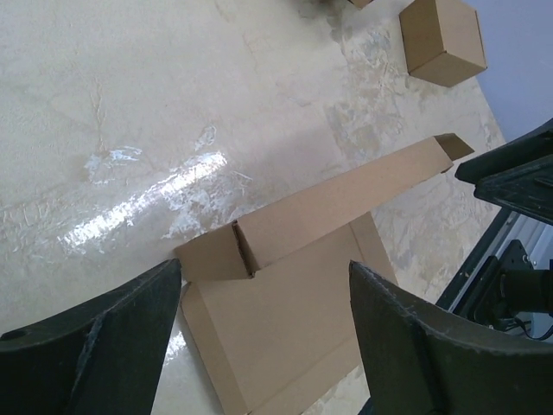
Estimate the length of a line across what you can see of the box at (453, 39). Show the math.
Actual size ≈ 12.2 cm
Edges: (405, 47), (481, 35)
Size in pixels = √((481 - 405)² + (47 - 35)²) = 77 px
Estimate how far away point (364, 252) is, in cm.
39.2
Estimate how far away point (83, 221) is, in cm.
25.5
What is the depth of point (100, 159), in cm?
26.8
